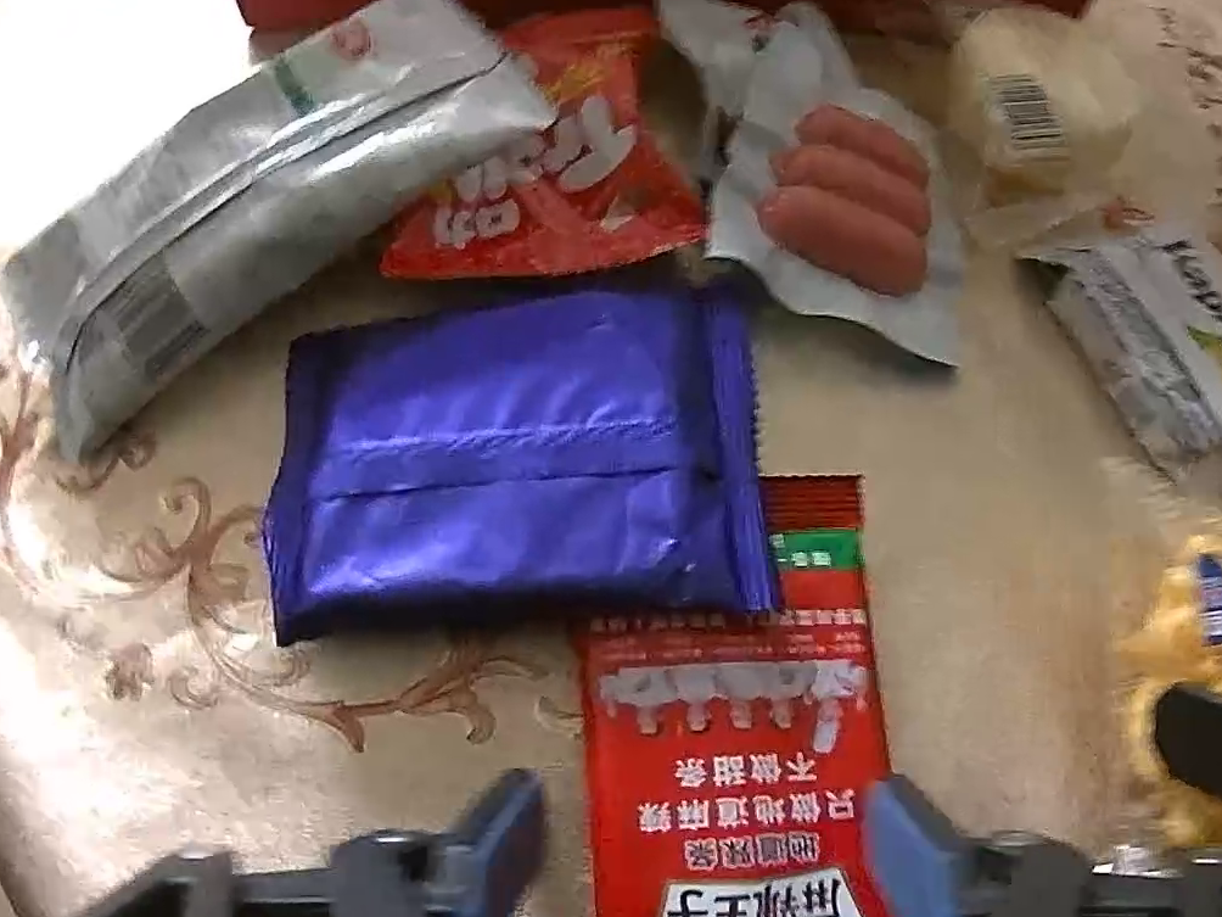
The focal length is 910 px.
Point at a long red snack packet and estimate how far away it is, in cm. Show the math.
Location: (738, 809)
Edge pixels: (586, 799), (889, 763)
Span in pixels = √((889 − 586)² + (799 − 763)²) = 305 px
Physical span ≈ 5.5 cm
Distance from the camera = focal length × physical span ÷ span in pixels = 910 × 5.5 ÷ 305 = 16.4 cm
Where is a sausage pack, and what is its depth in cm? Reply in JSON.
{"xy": [847, 200], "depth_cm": 20.8}
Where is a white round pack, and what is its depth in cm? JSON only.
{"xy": [1042, 90], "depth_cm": 20.4}
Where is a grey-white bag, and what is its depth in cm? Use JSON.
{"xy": [251, 200], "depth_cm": 16.7}
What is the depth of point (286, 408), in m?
0.180
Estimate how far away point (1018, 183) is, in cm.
21.3
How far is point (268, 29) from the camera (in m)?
0.226
